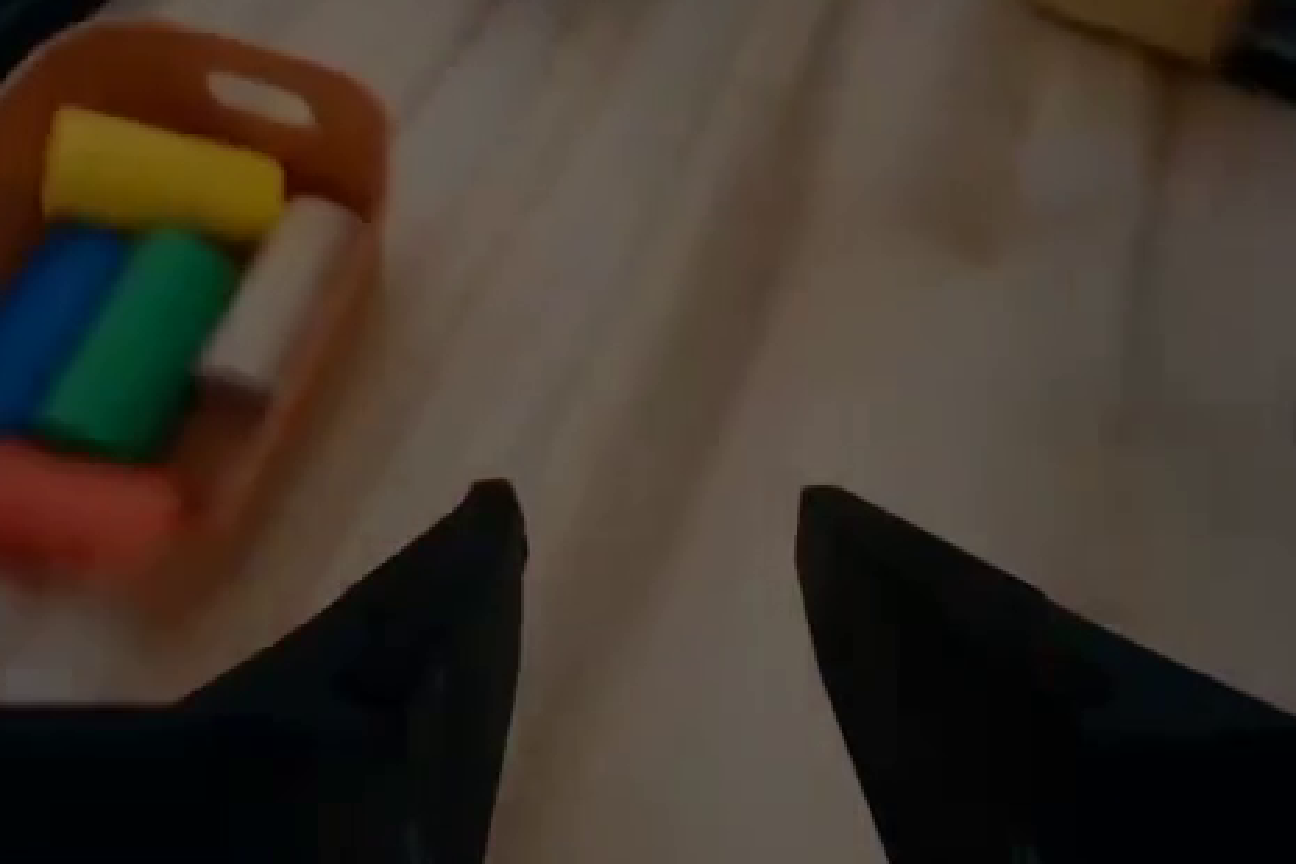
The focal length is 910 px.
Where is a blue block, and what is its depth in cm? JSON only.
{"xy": [18, 349], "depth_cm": 22.6}
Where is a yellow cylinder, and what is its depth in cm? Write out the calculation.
Pixel: (135, 174)
Endpoints: (157, 226), (173, 133)
Size in the image = sqrt((173 - 157)^2 + (226 - 133)^2) = 94 px
Physical size ≈ 2.6 cm
Distance = focal length * physical size / size in the image = 910 * 2.6 / 94 = 25.2 cm
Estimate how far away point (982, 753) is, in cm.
6.8
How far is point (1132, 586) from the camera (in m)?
0.252
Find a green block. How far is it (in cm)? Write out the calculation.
Pixel: (118, 397)
Endpoints: (87, 453), (208, 246)
Size in the image = sqrt((208 - 87)^2 + (453 - 246)^2) = 240 px
Physical size ≈ 6.1 cm
Distance = focal length * physical size / size in the image = 910 * 6.1 / 240 = 23.1 cm
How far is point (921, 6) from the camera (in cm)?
36.3
